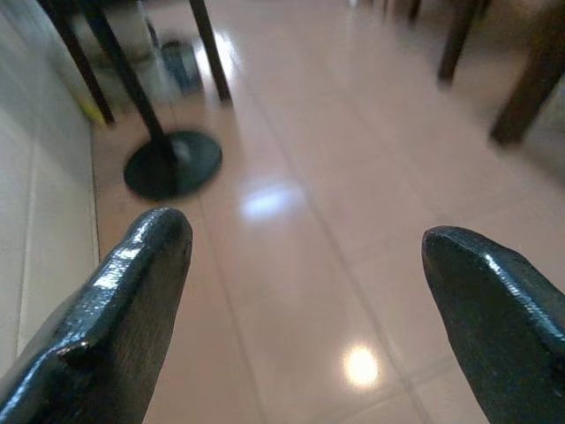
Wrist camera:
Find the distance between point [267, 233] and the camera. Answer in cm. Answer in JSON.
=> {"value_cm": 97.9}
Estimate the distance from the camera to point [437, 298]. Answer in cm. Answer in JSON.
=> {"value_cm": 9.7}
For point [426, 243] and point [527, 219], which is farther from the camera? Answer in JSON.
=> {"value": "point [527, 219]"}
